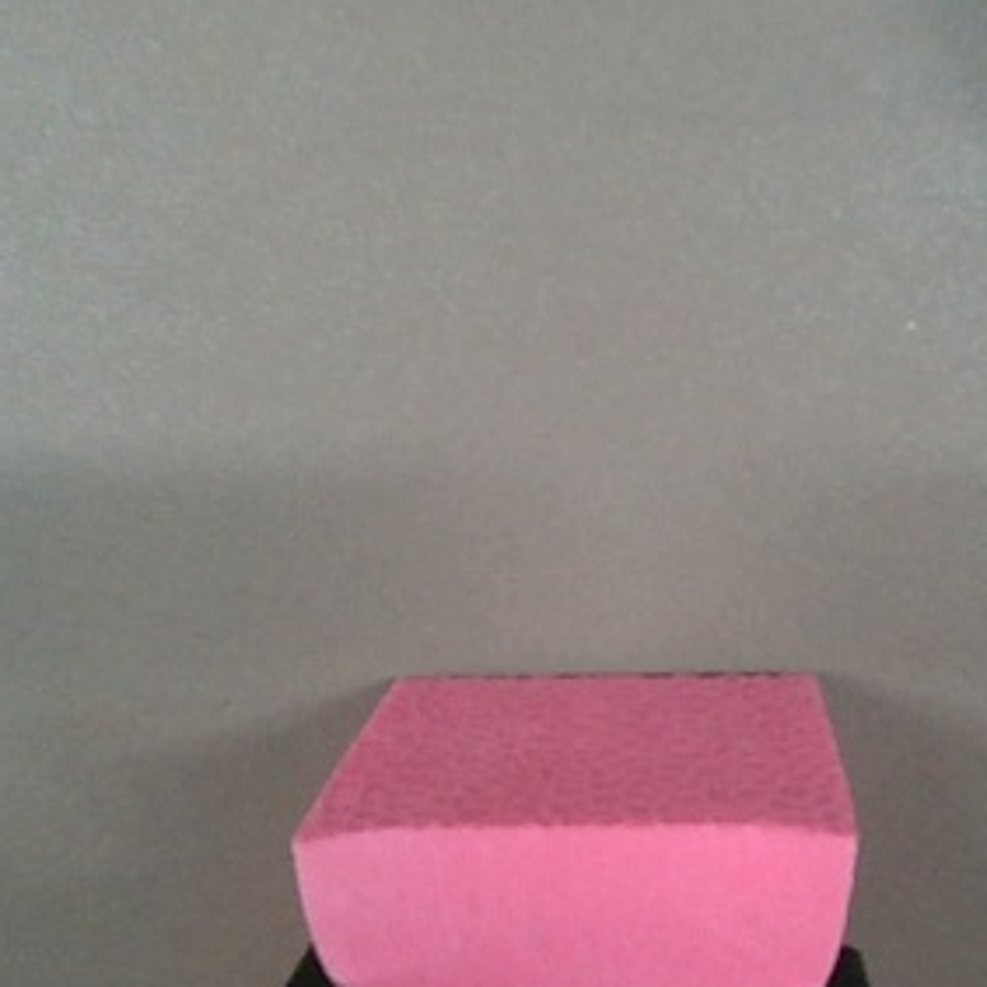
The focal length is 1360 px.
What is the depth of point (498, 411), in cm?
18.9
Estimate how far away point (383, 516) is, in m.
0.190
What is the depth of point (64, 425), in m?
0.186
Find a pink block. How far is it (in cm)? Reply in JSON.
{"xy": [614, 845], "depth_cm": 14.2}
